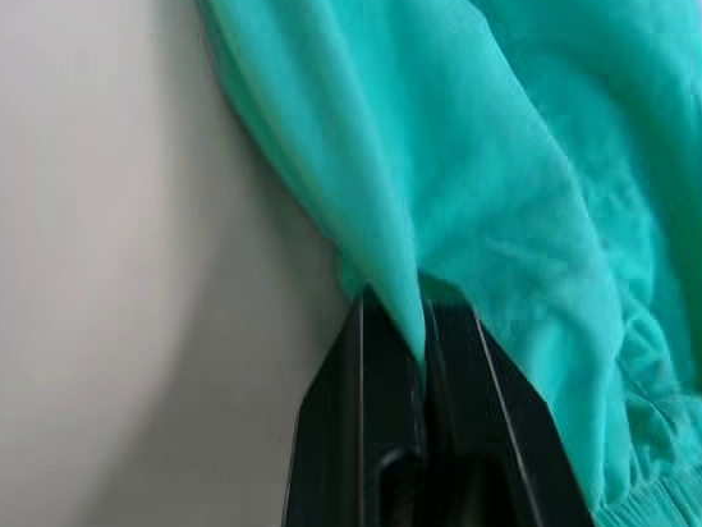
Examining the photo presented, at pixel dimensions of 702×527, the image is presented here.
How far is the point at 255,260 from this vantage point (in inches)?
3.36

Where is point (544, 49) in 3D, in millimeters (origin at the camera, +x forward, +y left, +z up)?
(127, -50, 56)

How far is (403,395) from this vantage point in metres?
0.062

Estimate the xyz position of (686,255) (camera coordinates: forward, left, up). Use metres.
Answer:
(0.136, -0.093, 0.002)

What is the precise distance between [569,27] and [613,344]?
0.082 m

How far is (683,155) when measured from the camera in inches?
5.18

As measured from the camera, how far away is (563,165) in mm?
103

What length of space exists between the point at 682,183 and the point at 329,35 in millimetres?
108

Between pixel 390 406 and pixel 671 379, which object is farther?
pixel 671 379

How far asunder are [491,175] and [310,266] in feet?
0.129

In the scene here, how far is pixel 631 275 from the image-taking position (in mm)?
128

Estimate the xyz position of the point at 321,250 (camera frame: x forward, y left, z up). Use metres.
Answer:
(0.090, 0.005, 0.002)

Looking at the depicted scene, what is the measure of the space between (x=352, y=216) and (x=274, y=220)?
0.019 meters

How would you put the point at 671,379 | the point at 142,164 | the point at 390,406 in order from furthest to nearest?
the point at 671,379 > the point at 142,164 > the point at 390,406

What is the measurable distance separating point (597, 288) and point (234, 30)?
84mm

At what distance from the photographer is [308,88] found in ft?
0.273

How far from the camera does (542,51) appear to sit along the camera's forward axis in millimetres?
127

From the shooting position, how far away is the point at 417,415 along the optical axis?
0.061 meters

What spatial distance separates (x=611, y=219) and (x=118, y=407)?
12.1 centimetres

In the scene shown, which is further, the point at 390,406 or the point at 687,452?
the point at 687,452

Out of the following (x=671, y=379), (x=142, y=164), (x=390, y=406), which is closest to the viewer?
(x=390, y=406)

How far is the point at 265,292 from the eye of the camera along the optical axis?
3.31 inches

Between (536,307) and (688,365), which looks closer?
(536,307)
